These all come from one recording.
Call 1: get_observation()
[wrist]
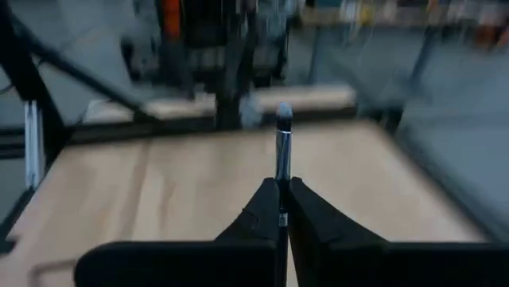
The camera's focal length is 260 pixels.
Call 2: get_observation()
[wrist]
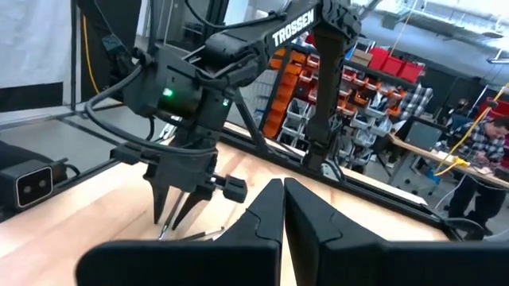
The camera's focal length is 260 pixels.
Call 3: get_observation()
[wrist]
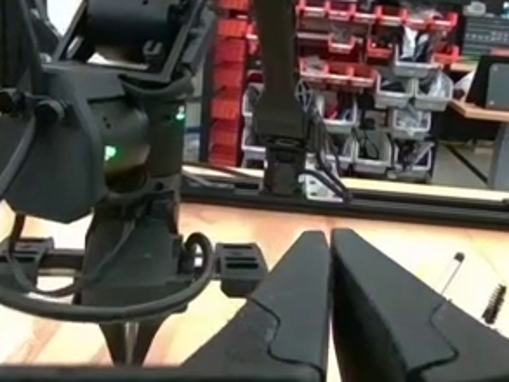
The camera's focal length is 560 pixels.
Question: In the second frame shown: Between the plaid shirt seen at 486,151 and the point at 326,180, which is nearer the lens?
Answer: Between the point at 326,180 and the plaid shirt seen at 486,151, the lens is nearest to the point at 326,180.

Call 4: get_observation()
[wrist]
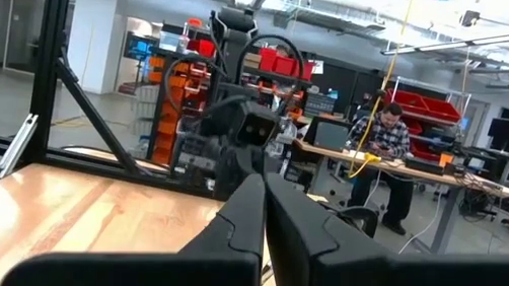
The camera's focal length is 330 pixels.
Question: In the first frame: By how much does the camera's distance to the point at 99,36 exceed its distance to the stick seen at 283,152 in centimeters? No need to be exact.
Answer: Subtracting the depth of the stick seen at 283,152 from that of the point at 99,36 gives 316 centimeters.

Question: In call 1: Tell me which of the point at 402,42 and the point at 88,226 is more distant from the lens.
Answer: Seen from the camera, of the point at 402,42 and the point at 88,226 the further one is the point at 402,42.

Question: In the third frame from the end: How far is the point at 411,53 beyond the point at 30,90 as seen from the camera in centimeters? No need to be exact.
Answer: Along the optical axis, the point at 411,53 is offset behind the point at 30,90 by 194 centimeters.

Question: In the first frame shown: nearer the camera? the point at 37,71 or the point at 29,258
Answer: Of the point at 37,71 and the point at 29,258, nearest the camera position is the point at 29,258.

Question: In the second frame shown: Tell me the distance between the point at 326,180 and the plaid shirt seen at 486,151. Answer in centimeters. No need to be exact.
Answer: From the point at 326,180 to the plaid shirt seen at 486,151 it is 247 centimeters.

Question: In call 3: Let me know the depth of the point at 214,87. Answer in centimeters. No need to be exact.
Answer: The point at 214,87 sits 265 centimeters from the camera.

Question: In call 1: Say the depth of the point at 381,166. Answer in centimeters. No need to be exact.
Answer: The camera is separated from the point at 381,166 by 53 centimeters.

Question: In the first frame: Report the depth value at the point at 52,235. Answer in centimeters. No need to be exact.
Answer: The range from the camera to the point at 52,235 is 38 centimeters.

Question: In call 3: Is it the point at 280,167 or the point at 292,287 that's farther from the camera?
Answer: Given the point at 280,167 and the point at 292,287, the farther one from the lens is the point at 280,167.

